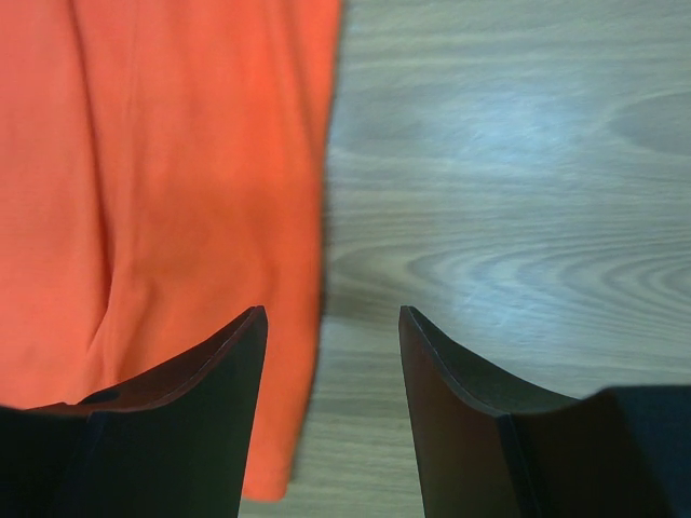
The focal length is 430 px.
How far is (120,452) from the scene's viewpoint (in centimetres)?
5.6

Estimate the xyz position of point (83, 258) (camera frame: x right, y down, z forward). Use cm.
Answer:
(-13.0, -0.1, 20.7)

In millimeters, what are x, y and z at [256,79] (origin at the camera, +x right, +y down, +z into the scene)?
(-41, -81, 188)

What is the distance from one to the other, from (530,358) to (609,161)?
97mm

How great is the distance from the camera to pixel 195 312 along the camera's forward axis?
21.0 cm

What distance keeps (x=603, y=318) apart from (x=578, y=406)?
18.7 cm

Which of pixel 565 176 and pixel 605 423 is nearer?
pixel 605 423

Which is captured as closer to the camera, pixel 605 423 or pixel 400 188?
pixel 605 423

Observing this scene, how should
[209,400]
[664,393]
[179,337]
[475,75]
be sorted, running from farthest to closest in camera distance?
[179,337], [475,75], [209,400], [664,393]

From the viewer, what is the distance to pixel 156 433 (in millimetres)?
66

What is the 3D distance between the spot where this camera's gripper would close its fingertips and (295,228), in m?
0.06

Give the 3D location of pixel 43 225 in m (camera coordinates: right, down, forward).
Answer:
(-0.151, -0.018, 0.208)

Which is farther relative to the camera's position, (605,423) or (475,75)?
(475,75)

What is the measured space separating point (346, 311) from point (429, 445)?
0.368ft

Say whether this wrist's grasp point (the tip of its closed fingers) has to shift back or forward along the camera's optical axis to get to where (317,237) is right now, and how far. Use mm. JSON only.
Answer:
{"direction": "forward", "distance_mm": 48}

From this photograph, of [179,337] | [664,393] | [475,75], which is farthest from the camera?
[179,337]

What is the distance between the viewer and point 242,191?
197mm

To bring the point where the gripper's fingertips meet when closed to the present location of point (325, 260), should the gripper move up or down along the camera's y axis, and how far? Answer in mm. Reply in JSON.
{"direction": "up", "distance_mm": 20}

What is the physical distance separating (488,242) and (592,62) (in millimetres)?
88

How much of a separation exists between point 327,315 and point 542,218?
110 mm

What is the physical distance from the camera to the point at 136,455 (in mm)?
60

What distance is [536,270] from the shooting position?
0.646ft

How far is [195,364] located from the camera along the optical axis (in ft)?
0.31

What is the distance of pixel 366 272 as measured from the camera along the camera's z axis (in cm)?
20.3

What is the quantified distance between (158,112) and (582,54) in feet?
0.62

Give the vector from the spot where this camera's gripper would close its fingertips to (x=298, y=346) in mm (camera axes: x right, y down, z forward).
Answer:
(-19, 23, 60)

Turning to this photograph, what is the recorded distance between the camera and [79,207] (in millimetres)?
204
